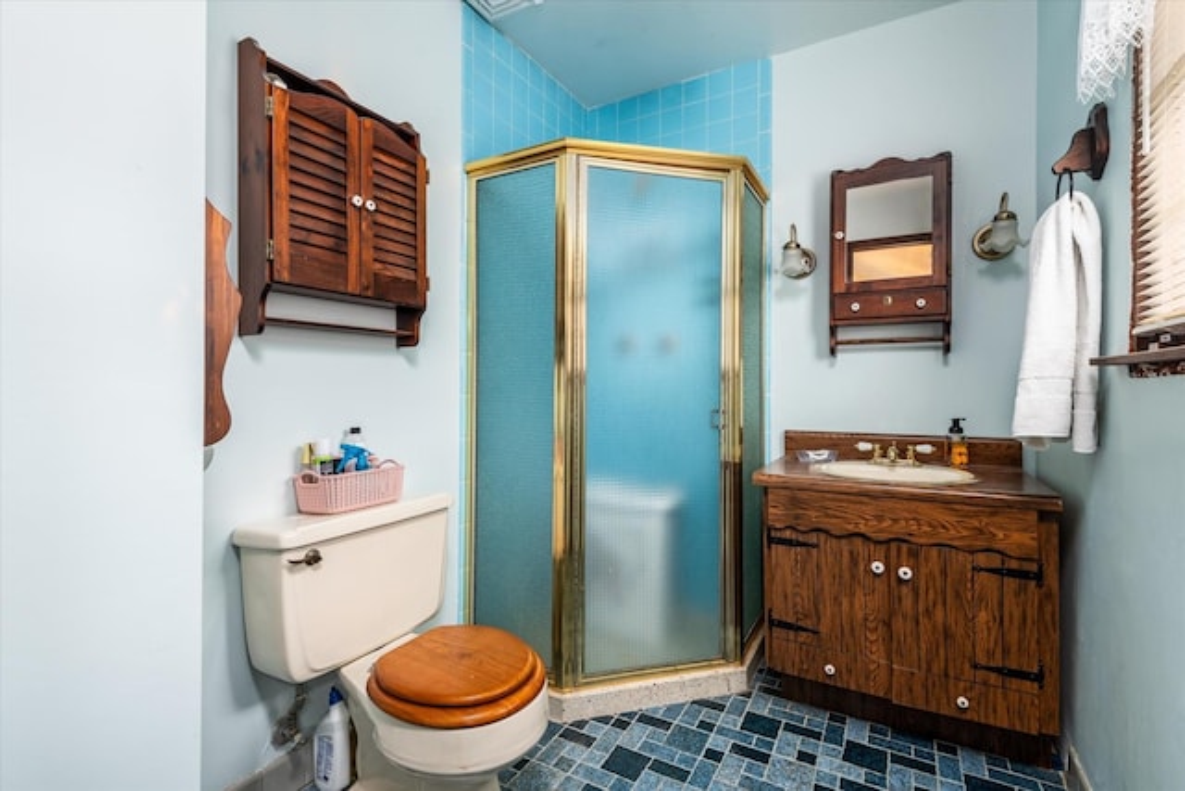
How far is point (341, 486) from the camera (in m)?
1.450
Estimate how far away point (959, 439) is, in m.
2.021
